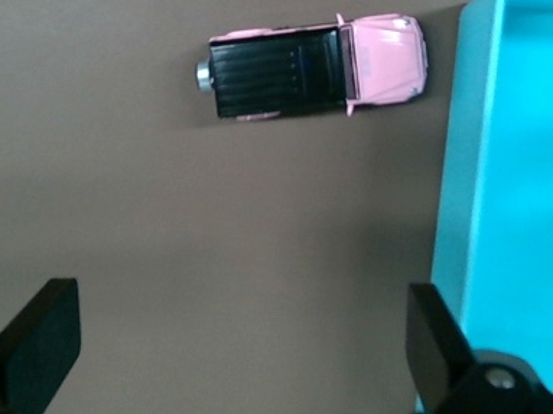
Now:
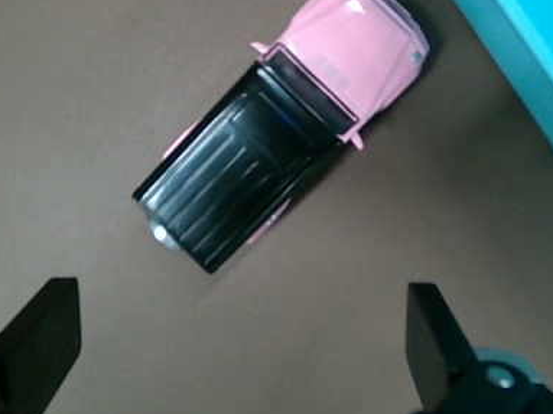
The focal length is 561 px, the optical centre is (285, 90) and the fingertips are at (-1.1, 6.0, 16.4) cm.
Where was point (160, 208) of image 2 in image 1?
[220, 61]
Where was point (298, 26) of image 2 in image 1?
[366, 24]
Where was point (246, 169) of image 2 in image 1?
[288, 76]
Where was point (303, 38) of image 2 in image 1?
[364, 33]
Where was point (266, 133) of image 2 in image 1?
[311, 67]
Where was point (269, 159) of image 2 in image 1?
[302, 81]
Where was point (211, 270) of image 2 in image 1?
[222, 115]
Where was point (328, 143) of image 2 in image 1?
[338, 97]
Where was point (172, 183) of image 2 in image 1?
[238, 53]
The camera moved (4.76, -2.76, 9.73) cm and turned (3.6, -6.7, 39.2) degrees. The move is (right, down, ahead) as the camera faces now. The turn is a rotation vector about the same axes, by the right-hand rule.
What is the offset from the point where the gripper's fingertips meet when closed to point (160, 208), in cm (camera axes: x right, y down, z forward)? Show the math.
In image 1: (220, 61)
Lens distortion: small
Without the rotation = (220, 61) rotated by (-3.6, 6.7, -39.2) degrees = (289, 119)
Parallax in x = 289 - 160 = 129 px
Pixels from centre = 289 - 285 = 4 px
Depth = (focal length * move right - pixels from centre * move ahead) / parallax = (561 * 4.76 - 4 * 9.73) / 129 = (2670.36 - 38.92) / 129 = 2631.44 / 129 = 20.4 cm
Right of the camera = (x - centre x) * depth / focal length = (160 - 285) * 20.4 / 561 = -4.5 cm
Down from the camera = (y - centre y) * depth / focal length = (208 - 90) * 20.4 / 561 = 4.3 cm
From the fingertips = (right, down, depth) - fingertips = (-4.5, 4.3, 20.4) - (-1.1, 6.0, 16.4) = (-3.4, -1.7, 4.0) cm
Is that point where the fingertips would close? no
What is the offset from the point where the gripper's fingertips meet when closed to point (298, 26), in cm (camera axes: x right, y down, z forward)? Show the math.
In image 1: (366, 24)
Lens distortion: small
Without the rotation = (366, 24) rotated by (-3.6, 6.7, -39.2) degrees = (379, -2)
Parallax in x = 379 - 298 = 81 px
Pixels from centre = 379 - 285 = 94 px
Depth = (focal length * move right - pixels from centre * move ahead) / parallax = (561 * 4.76 - 94 * 9.73) / 81 = (2670.36 - 914.62) / 81 = 1755.74 / 81 = 21.7 cm
Right of the camera = (x - centre x) * depth / focal length = (298 - 285) * 21.7 / 561 = 0.5 cm
Down from the camera = (y - centre y) * depth / focal length = (26 - 90) * 21.7 / 561 = -2.5 cm
From the fingertips = (right, down, depth) - fingertips = (0.5, -2.5, 21.7) - (-1.1, 6.0, 16.4) = (1.6, -8.5, 5.3) cm
Is that point where the fingertips would close? no
